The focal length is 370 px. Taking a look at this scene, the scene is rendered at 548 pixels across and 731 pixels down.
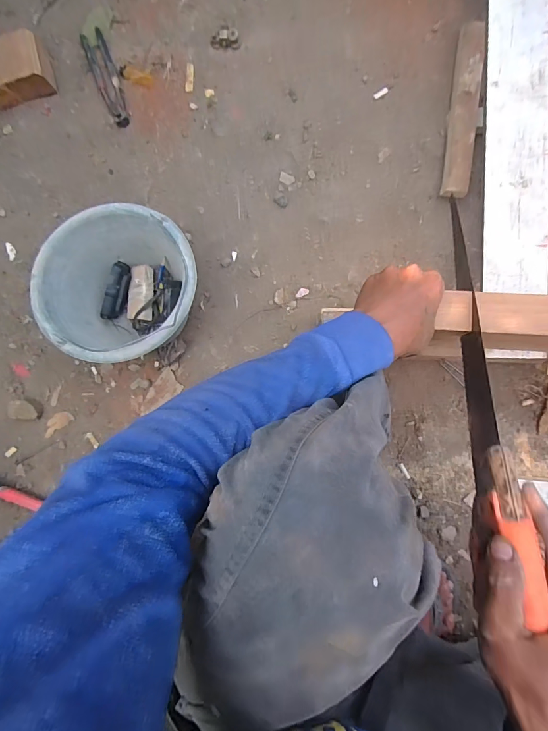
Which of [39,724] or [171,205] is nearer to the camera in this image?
[39,724]

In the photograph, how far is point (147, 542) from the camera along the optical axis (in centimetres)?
19.2

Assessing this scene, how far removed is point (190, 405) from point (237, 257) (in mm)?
524

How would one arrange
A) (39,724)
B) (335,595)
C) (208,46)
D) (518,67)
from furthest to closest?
(208,46) → (518,67) → (335,595) → (39,724)

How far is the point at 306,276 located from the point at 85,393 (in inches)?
19.48

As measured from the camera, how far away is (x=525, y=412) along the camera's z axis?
663mm

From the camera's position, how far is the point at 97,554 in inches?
7.04

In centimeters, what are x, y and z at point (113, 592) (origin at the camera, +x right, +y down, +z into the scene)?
(-7.3, 10.3, 16.8)

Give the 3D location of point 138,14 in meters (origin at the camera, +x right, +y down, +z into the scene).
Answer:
(-0.269, -0.697, 0.736)

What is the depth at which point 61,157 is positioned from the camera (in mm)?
746

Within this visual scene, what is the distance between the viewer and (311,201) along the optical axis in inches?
27.91

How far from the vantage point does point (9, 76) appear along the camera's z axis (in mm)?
702

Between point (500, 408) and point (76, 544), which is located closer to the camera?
point (76, 544)

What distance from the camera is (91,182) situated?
0.747m

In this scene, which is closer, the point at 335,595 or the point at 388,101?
the point at 335,595

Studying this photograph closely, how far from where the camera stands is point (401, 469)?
0.677 meters

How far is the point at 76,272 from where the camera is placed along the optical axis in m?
0.634

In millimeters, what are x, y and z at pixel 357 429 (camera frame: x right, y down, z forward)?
(56, 43, 247)

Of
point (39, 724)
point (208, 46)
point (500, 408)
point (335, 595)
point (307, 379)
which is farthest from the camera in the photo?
point (208, 46)

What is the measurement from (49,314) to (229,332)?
0.992 ft

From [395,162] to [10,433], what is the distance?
917 mm

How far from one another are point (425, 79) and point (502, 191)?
1.058ft

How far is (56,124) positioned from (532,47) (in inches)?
32.86
